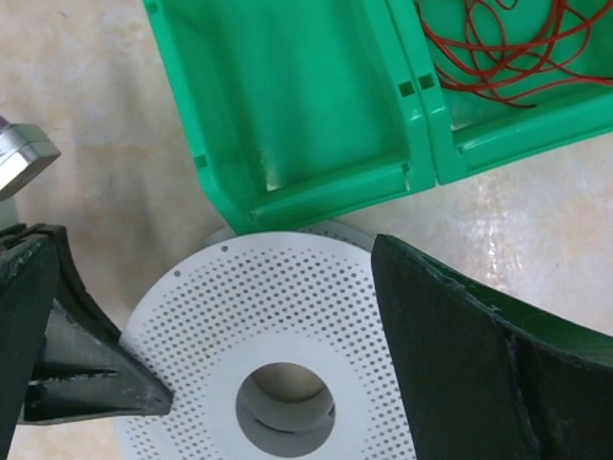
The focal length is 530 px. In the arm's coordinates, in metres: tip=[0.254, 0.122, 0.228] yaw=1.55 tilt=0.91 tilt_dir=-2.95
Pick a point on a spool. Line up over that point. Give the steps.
Spool: at (284, 401)
Spot straight below the gripper: (293, 210)
Error right in the image ≈ -0.008 m
Error up in the image ≈ -0.124 m
Image right, in the arm's axes = (cos(yaw), sin(yaw)) = (cos(1.55), sin(1.55)) = (0.021, 1.000)
Image up, in the arm's axes = (-sin(yaw), cos(yaw)) = (-1.000, 0.021)
Move = error right * image right + error up * image up = -0.008 * (0.021, 1.000) + (-0.124) * (-1.000, 0.021) = (0.124, -0.011) m
Target = tip + move = (0.254, 0.122) + (0.124, -0.011) = (0.378, 0.111) m
Length of the move = sqrt(0.124^2 + (-0.011)^2) = 0.124 m
Lined up before the move (within 0.02 m)? 0.124 >= 0.02, so no
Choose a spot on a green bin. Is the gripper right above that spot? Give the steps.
Green bin: at (173, 57)
Spot straight below the gripper: (293, 210)
Error right in the image ≈ -0.058 m
Error up in the image ≈ 0.083 m
Image right, in the arm's axes = (cos(yaw), sin(yaw)) = (cos(1.55), sin(1.55)) = (0.021, 1.000)
Image up, in the arm's axes = (-sin(yaw), cos(yaw)) = (-1.000, 0.021)
Move = error right * image right + error up * image up = -0.058 * (0.021, 1.000) + 0.083 * (-1.000, 0.021) = (-0.084, -0.056) m
Target = tip + move = (0.254, 0.122) + (-0.084, -0.056) = (0.170, 0.066) m
Length of the move = sqrt((-0.084)^2 + (-0.056)^2) = 0.101 m
Lined up (within 0.02 m)? 0.101 >= 0.02, so no
